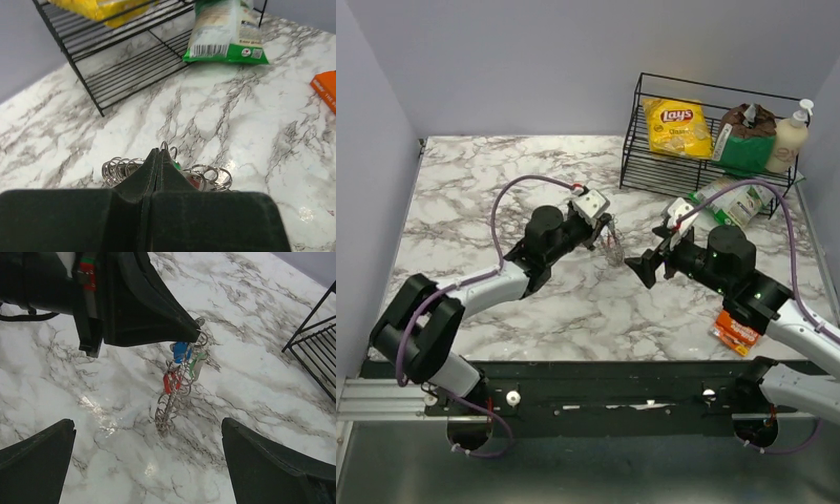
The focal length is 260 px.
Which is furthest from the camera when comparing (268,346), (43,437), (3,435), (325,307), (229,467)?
(325,307)

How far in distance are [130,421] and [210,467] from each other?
0.134 m

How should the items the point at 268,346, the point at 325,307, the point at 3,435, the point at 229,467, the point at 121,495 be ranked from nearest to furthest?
1. the point at 229,467
2. the point at 121,495
3. the point at 3,435
4. the point at 268,346
5. the point at 325,307

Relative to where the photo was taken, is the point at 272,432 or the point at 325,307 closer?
the point at 272,432

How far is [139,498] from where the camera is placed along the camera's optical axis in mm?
336

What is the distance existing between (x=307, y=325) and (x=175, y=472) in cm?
38.1

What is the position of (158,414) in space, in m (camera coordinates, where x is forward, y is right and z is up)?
(0.394, -0.014, -0.056)

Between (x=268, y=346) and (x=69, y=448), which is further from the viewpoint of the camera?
(x=268, y=346)

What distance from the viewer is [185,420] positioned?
396mm

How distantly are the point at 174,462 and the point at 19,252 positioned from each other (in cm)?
30.0

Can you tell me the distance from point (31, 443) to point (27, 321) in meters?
0.440

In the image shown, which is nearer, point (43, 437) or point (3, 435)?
point (43, 437)

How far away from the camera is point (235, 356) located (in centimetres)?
46.2

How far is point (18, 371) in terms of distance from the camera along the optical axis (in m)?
0.420

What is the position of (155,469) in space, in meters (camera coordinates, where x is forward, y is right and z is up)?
(0.356, -0.018, -0.128)

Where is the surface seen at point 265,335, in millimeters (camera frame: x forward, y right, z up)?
(490, 180, 78)

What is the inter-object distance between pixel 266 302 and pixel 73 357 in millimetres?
390

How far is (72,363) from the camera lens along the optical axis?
433mm

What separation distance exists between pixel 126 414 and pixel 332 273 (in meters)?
0.507

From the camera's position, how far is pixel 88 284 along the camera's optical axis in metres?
0.159

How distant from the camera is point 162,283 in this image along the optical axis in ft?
0.691

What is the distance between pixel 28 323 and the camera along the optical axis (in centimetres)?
47.1

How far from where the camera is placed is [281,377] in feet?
1.464
